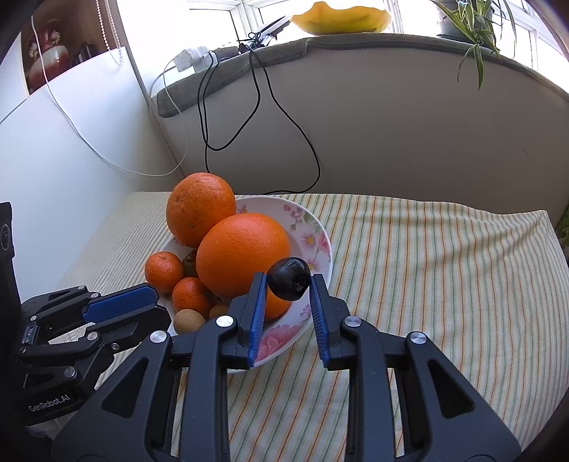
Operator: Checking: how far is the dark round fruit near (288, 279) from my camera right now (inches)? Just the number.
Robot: 4.4
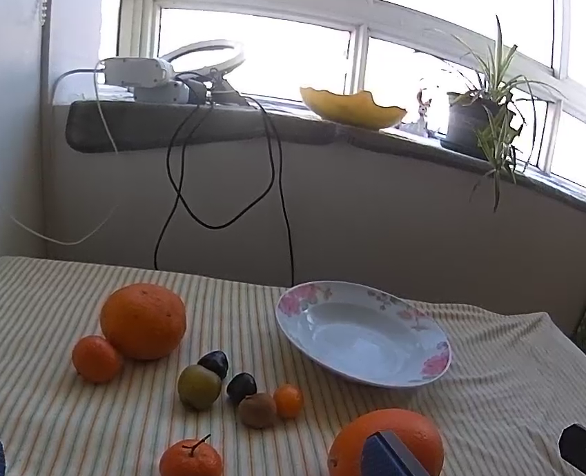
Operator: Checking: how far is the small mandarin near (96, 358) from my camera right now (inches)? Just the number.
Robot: 11.0
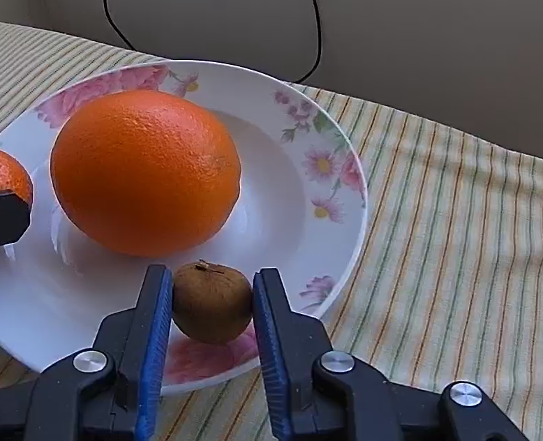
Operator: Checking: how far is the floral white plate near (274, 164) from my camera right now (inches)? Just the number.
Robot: 7.8
